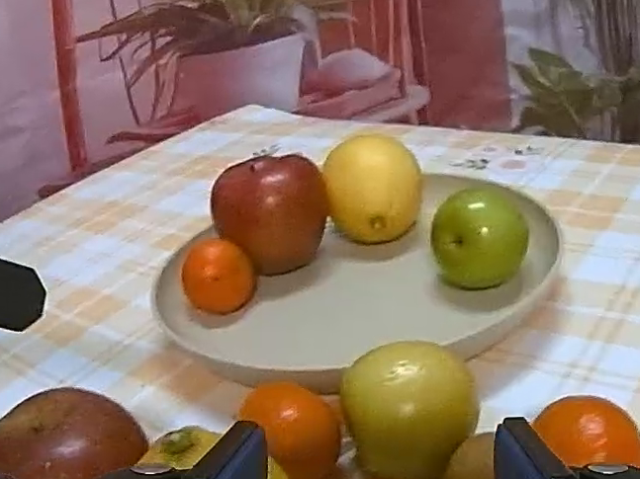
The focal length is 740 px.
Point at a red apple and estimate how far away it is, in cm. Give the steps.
Location: (268, 201)
Edge pixels: (265, 156), (273, 274)
Size in the image = √((273 - 265)² + (274 - 156)²) = 118 px
Real size ≈ 6.0 cm
Depth = focal length · real size / size in the image = 740 · 6.0 / 118 = 37.6 cm
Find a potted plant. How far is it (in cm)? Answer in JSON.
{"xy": [235, 10], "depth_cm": 75.2}
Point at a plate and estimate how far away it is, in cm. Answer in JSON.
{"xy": [318, 318], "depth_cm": 34.2}
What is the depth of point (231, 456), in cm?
11.5
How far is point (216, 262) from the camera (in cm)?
34.5
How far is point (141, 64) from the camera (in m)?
0.740
